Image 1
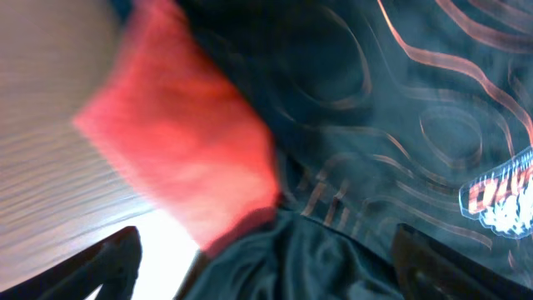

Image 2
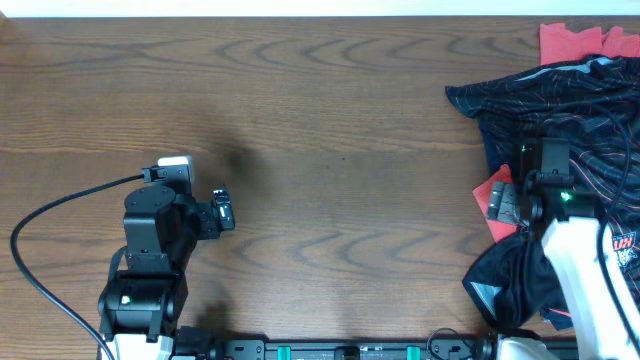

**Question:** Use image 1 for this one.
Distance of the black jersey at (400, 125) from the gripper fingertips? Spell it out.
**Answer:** Fifteen centimetres.

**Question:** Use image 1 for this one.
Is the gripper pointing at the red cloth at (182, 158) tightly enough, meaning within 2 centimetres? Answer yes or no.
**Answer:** No.

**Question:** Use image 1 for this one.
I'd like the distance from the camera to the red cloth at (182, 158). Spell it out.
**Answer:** Seventeen centimetres.

